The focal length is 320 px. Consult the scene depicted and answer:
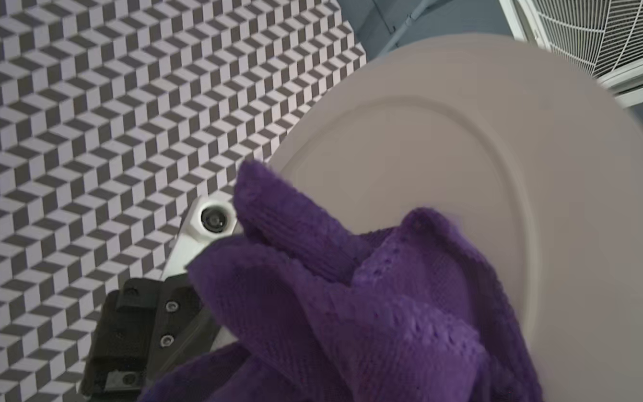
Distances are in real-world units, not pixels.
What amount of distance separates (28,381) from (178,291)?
0.529 metres

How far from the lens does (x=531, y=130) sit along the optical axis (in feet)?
0.277

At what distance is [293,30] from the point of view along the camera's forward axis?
70.4cm

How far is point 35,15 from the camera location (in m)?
0.616

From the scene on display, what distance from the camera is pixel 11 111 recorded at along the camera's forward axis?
604 millimetres

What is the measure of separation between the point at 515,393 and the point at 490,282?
0.024 meters

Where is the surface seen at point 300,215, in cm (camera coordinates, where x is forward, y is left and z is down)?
(8.2, 0.4, 0.4)

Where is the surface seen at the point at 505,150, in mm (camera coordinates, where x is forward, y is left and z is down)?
(88, -55, -14)

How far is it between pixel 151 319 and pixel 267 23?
61.3 cm

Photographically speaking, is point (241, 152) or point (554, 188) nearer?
point (554, 188)

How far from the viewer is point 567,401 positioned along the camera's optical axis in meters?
0.066

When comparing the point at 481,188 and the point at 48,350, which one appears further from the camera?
the point at 48,350

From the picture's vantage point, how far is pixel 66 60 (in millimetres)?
623

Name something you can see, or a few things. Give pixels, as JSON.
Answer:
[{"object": "bunched purple cloth", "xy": [358, 334]}]

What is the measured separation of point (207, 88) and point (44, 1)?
0.803 ft

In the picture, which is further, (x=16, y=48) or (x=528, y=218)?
(x=16, y=48)

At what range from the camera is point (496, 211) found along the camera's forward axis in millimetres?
85

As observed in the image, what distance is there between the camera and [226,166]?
67.5 centimetres
